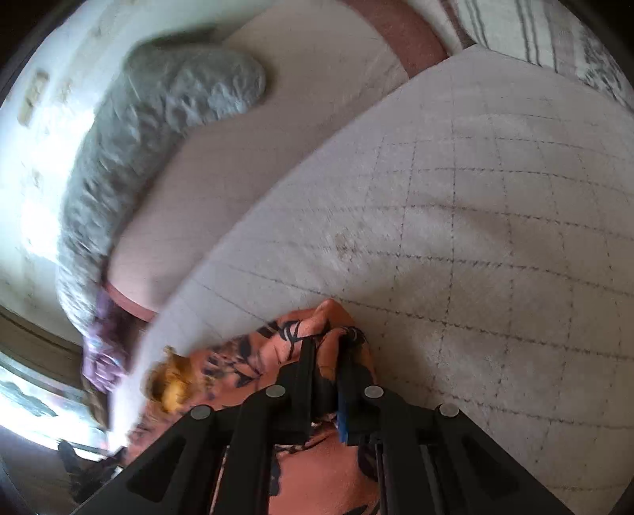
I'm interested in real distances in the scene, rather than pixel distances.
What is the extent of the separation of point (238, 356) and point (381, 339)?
107 mm

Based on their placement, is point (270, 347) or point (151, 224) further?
point (151, 224)

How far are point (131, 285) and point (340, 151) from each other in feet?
1.32

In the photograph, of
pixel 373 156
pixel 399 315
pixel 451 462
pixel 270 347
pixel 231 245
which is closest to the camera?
pixel 451 462

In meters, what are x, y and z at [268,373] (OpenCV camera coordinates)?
(-0.032, 0.075, 0.146)

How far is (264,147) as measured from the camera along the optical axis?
267mm

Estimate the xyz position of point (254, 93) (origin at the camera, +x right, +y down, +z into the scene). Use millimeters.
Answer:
(-69, -184, 221)

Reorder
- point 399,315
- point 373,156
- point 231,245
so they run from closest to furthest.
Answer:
point 399,315, point 373,156, point 231,245

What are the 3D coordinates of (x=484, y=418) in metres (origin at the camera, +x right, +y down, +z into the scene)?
(0.069, 0.064, 0.066)

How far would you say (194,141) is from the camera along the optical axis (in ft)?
0.79

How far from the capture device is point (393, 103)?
0.708 feet

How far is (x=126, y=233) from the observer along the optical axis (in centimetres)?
27.9

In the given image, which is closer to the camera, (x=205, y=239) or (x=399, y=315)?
(x=399, y=315)

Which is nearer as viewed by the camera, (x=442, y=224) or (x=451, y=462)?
(x=451, y=462)

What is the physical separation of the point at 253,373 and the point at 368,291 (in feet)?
0.32

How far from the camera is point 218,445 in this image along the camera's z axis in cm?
5.6

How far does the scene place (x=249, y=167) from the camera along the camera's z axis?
0.28 metres

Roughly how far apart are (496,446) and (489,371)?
0.136 ft

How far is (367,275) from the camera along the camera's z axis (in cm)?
14.3

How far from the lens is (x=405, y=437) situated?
1.97 inches

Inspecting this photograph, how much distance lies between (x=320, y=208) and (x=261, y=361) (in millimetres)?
129

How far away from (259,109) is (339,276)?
0.21m

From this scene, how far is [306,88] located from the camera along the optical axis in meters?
0.23
